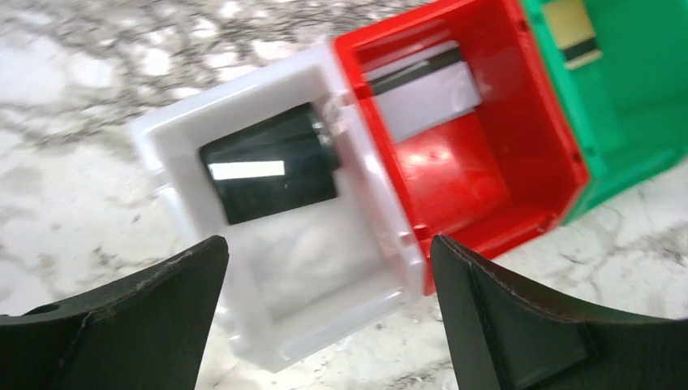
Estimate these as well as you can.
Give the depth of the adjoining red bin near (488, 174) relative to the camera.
0.294m
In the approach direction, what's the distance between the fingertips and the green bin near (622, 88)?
0.176m
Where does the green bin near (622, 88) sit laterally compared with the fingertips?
Right by 0.241m
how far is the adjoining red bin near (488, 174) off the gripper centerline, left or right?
Right by 0.127m
